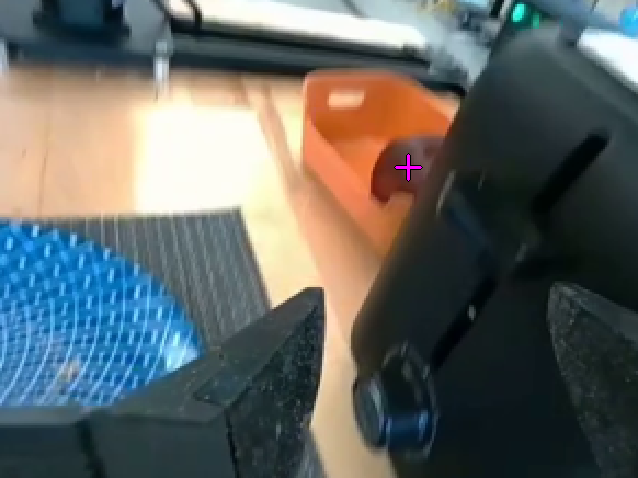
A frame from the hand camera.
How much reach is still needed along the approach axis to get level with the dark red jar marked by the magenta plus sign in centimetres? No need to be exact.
18 cm
